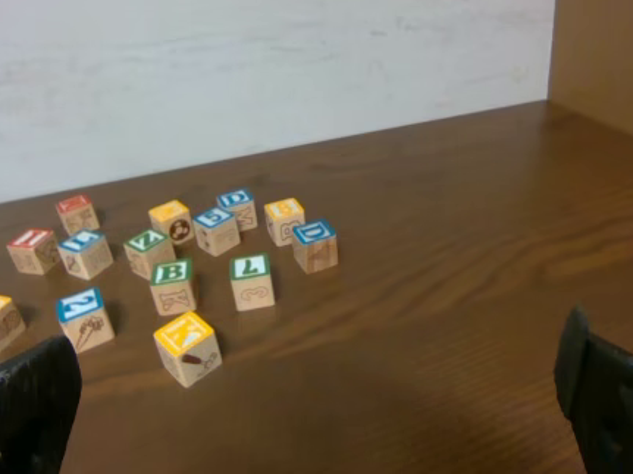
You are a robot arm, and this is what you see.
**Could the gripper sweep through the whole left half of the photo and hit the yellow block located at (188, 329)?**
yes

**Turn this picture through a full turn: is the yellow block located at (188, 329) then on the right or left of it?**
left

